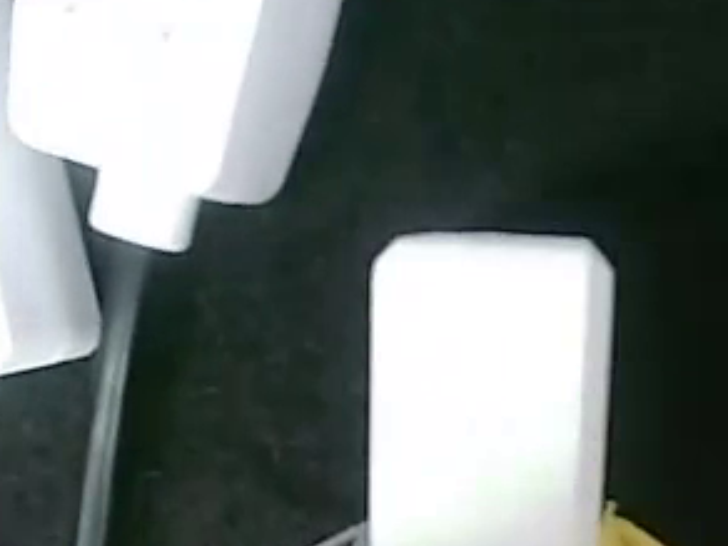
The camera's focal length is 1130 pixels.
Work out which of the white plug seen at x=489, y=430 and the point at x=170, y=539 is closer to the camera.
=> The white plug seen at x=489, y=430 is nearer.
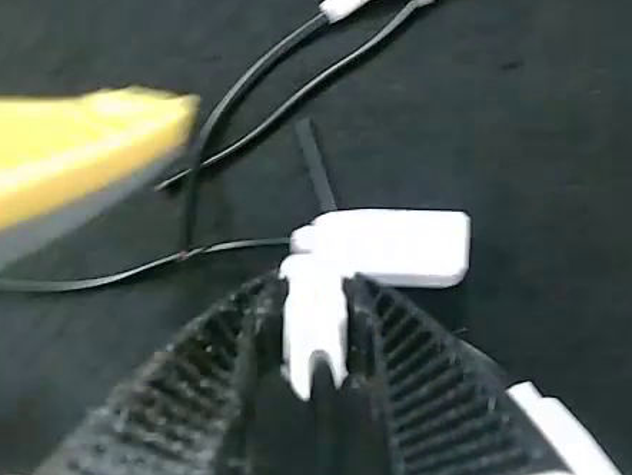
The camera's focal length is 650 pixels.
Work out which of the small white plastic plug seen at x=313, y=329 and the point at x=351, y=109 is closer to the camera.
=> The small white plastic plug seen at x=313, y=329 is nearer.
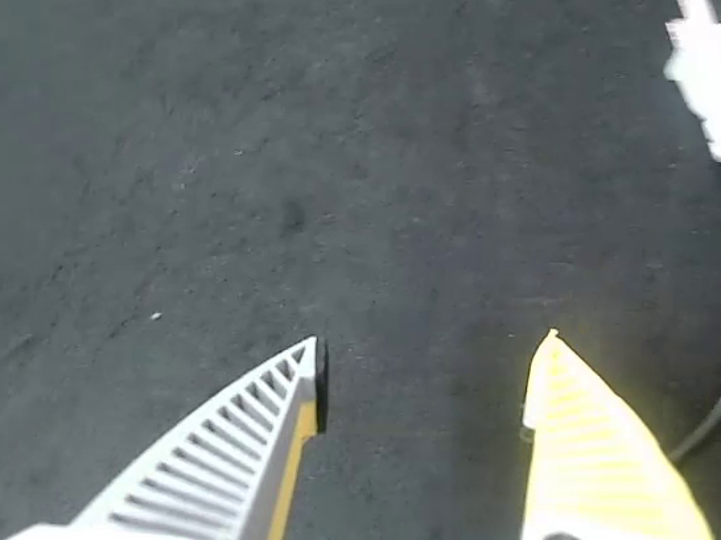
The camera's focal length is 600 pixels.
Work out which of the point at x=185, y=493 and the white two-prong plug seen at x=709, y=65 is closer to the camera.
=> The point at x=185, y=493 is nearer.
